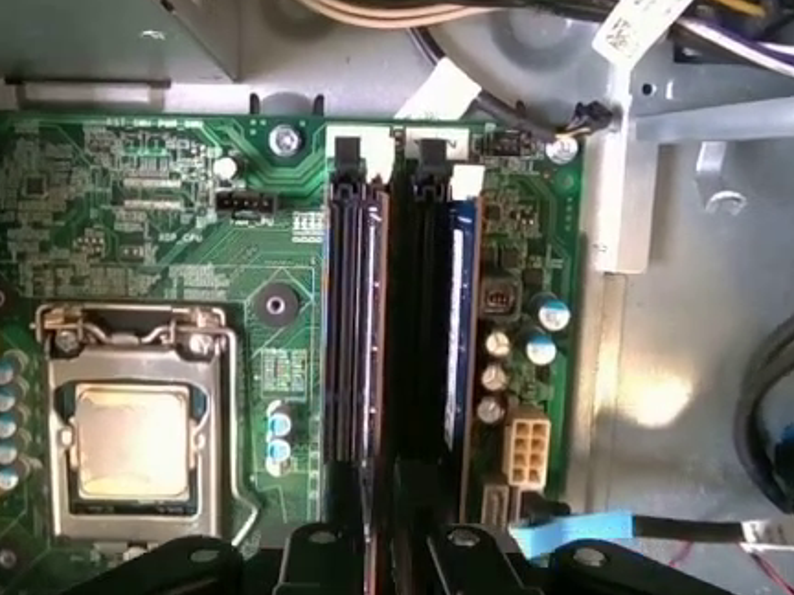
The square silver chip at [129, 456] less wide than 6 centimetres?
yes
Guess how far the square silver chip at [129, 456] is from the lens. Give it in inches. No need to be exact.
8 inches
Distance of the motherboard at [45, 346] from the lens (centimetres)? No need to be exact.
19 centimetres
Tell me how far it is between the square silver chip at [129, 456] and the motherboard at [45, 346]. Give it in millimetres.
37 millimetres
